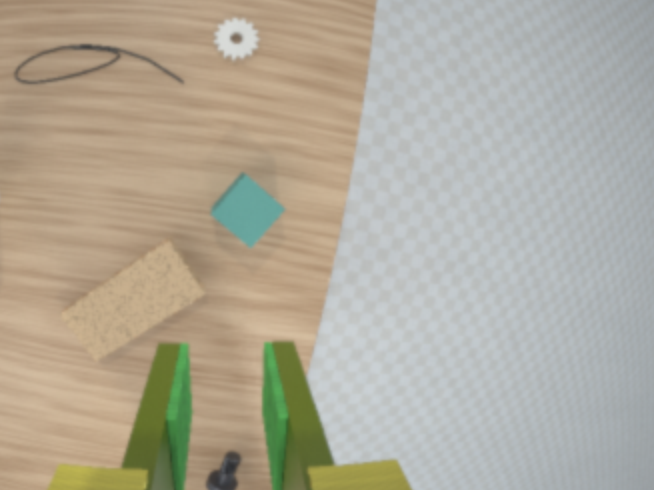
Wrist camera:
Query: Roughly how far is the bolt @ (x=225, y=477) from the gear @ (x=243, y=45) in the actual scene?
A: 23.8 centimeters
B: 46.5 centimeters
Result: B
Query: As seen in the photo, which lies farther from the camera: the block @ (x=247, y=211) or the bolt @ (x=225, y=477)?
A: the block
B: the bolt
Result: B
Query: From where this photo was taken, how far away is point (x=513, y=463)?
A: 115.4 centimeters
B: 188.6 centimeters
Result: B
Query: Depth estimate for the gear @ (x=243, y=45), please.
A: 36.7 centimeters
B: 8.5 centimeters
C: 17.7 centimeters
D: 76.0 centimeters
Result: A
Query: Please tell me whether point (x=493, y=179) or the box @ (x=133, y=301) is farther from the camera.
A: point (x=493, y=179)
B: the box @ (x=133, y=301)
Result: A
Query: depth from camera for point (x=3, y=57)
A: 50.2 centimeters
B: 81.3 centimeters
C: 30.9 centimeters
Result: C
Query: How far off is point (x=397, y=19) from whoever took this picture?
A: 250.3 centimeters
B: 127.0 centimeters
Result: B
